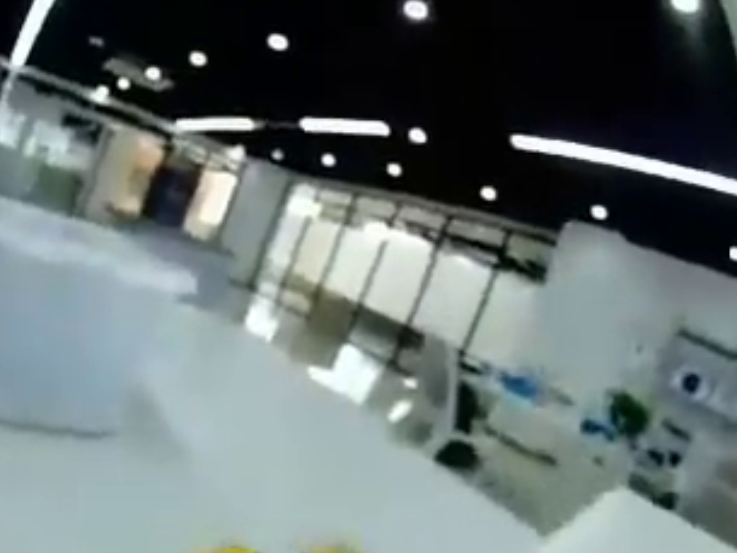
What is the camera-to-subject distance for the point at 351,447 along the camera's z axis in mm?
957

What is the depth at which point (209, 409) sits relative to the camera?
0.856 metres

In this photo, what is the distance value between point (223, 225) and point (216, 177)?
566mm

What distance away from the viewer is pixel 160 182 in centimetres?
550.7

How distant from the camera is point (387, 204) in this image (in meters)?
5.720

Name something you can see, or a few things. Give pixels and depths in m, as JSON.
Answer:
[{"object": "large white block", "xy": [3, 346], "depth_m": 0.453}]

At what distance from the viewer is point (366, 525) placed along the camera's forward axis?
2.163 ft

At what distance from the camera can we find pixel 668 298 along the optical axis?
4.174 meters

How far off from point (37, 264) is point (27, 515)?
256 mm

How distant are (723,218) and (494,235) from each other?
244.6 cm

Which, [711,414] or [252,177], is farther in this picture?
[252,177]

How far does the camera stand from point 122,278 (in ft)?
1.687

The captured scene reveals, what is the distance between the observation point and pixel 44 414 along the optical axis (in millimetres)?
513

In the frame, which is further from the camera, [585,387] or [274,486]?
[585,387]

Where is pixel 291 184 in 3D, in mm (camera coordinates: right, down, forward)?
(-888, -1083, 5905)

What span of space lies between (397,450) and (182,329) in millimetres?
676

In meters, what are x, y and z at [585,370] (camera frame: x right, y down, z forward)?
(2.036, 0.824, 4.399)

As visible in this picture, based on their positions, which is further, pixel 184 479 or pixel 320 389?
pixel 320 389
